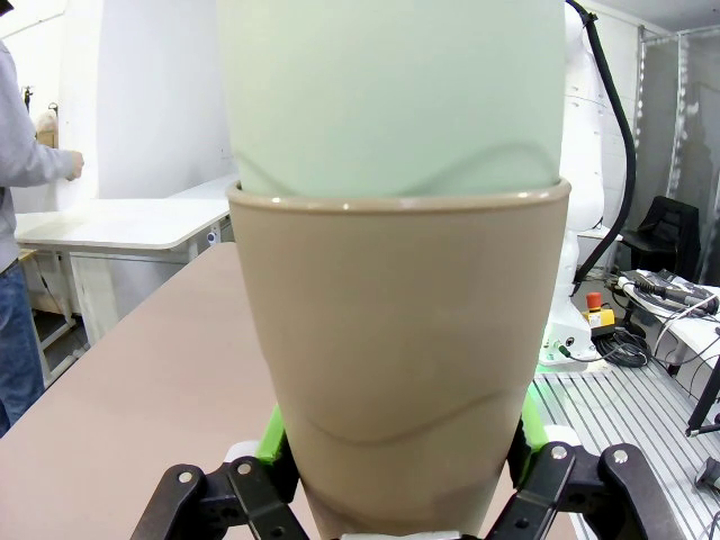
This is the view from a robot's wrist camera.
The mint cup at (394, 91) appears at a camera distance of 5.8 cm.
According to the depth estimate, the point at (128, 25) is 151.3 cm from the camera.
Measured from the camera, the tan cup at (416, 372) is 7.4 cm away.
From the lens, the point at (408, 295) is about 6.7 cm away.
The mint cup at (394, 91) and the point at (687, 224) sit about 296.0 cm from each other.
